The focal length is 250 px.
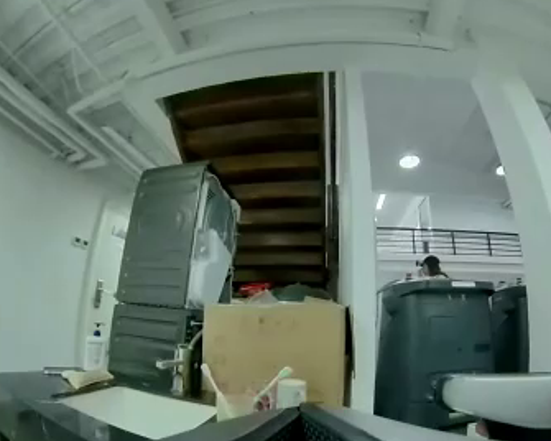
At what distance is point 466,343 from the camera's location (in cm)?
85.1

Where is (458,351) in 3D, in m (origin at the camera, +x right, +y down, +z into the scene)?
(0.835, 0.566, 0.844)

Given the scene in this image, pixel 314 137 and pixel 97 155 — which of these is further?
pixel 97 155

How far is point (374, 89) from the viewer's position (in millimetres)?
2867

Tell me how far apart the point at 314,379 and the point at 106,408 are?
0.645 metres

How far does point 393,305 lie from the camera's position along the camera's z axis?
1.082 metres

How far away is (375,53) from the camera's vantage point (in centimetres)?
136.4

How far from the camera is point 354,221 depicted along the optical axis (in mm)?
1090

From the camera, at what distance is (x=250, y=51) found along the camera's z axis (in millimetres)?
1474

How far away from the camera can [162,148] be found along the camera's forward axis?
2593 mm

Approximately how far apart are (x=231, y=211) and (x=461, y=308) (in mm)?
1509

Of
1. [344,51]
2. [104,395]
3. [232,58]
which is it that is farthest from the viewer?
[232,58]

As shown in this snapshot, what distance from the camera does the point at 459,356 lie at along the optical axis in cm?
83.2

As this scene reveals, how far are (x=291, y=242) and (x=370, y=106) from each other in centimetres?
211.3

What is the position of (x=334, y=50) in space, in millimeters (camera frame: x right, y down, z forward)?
(326, -1047, 1400)

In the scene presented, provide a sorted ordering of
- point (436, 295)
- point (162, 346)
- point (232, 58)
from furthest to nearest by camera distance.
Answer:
point (232, 58) > point (162, 346) > point (436, 295)

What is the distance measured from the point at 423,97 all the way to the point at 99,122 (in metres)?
3.526

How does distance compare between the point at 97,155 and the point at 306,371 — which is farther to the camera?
the point at 97,155

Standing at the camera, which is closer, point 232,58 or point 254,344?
point 254,344

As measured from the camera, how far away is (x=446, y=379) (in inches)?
4.78

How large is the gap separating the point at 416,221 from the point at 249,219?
4.640 metres

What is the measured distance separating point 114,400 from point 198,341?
54.5 cm

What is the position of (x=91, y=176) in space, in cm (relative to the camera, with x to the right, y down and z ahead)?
(-211.0, -58.1, 263.1)
